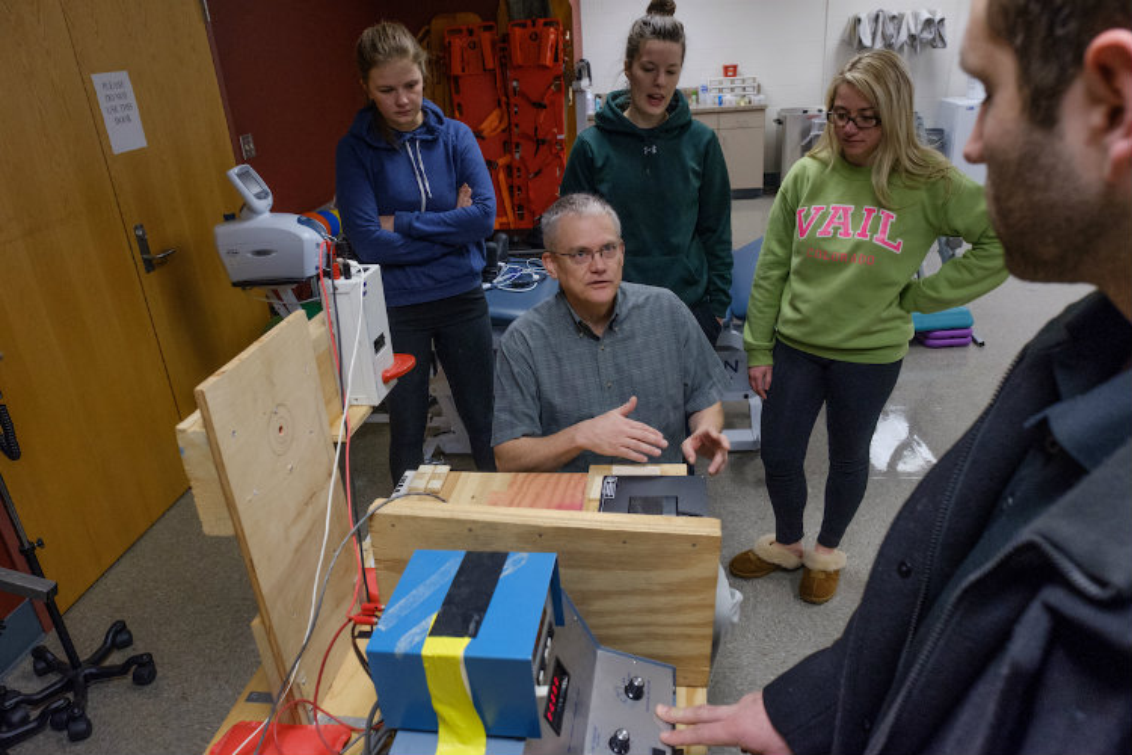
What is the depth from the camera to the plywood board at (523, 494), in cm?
139.3
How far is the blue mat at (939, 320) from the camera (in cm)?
405.1
